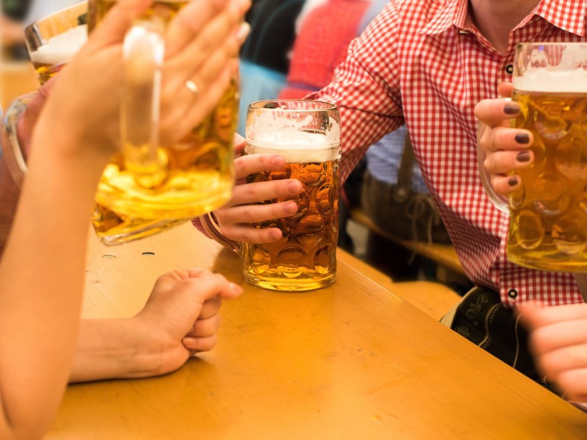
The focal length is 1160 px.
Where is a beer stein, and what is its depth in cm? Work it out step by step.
Location: (315, 203)
Edge pixels: (289, 291), (298, 99)
Size in the image = √((298 - 289)² + (291 - 99)²) = 192 px
Actual size ≈ 21.8 cm
Depth = focal length · actual size / size in the image = 1160 · 21.8 / 192 = 131.7 cm
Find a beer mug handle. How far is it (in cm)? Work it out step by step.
Location: (142, 96)
Edge pixels: (139, 174), (145, 19)
Size in the image = √((145 - 139)² + (174 - 19)²) = 155 px
Actual size ≈ 11.9 cm
Depth = focal length · actual size / size in the image = 1160 · 11.9 / 155 = 89.1 cm
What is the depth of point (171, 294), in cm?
118.2
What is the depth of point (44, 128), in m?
0.957
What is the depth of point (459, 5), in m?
1.572
